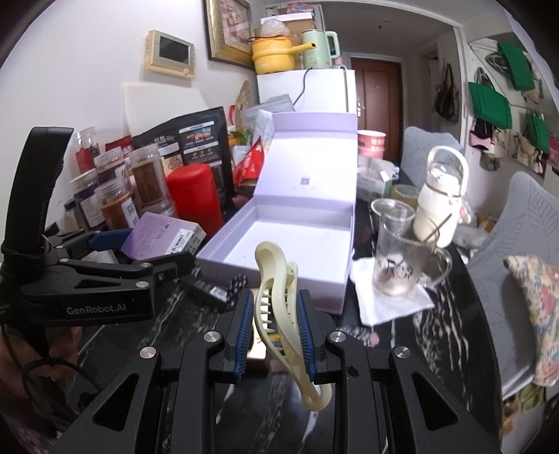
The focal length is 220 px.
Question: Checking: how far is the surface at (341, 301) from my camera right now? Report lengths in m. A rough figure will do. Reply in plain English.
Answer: The estimated depth of the surface at (341, 301) from the camera is 0.26 m.

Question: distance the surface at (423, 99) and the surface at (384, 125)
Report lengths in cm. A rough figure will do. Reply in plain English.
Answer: The distance separating the surface at (423, 99) and the surface at (384, 125) is roughly 110 cm.

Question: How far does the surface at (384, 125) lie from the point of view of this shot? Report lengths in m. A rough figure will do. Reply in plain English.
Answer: Seen from the camera, the surface at (384, 125) lies at a depth of 3.09 m.

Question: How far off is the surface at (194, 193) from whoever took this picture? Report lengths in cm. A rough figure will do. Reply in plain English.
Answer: The depth of the surface at (194, 193) is 39 cm.

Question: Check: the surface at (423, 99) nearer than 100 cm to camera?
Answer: nope

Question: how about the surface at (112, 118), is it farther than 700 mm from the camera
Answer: nope

